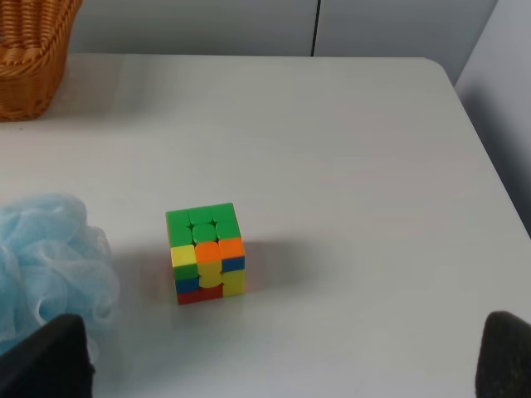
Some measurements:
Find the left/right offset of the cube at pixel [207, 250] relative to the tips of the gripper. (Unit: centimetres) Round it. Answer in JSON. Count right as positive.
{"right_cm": -4}
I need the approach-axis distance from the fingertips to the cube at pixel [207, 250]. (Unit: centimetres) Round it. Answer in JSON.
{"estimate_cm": 23}
